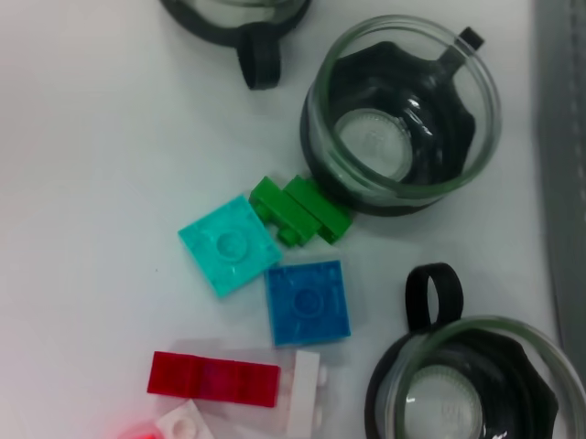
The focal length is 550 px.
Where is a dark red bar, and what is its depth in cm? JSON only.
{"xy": [179, 375], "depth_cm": 20.8}
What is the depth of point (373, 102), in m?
0.26
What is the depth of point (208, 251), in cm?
22.4
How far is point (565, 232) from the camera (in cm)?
23.8
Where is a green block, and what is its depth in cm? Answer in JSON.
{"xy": [334, 219], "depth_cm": 23.3}
